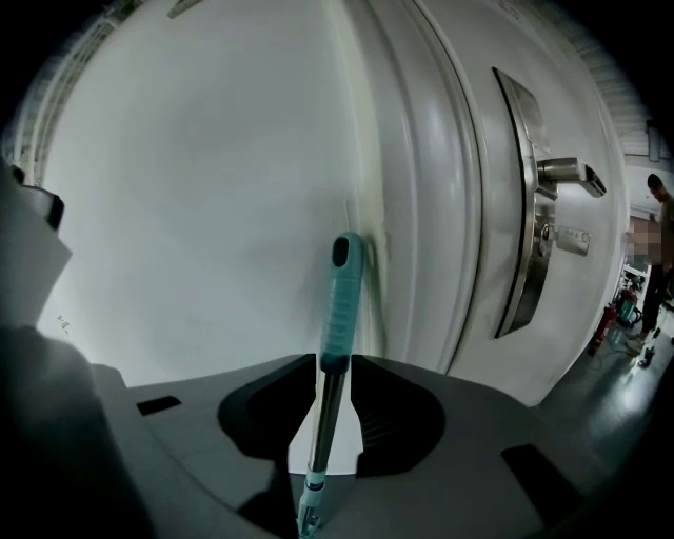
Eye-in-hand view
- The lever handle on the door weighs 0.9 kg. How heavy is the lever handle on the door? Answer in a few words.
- 0.9 kg
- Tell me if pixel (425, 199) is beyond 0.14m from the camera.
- No
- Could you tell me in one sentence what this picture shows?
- A wide-angle view from a gripper shows a teal-handled tool with a metal shaft in front of a white wall, beside a white door with a metal handle, with a person in the background at the right.
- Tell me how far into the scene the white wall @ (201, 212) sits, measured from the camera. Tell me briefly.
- Looks like 0.101m.
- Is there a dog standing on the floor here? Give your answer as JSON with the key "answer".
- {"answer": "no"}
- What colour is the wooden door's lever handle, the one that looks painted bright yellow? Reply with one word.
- Silver
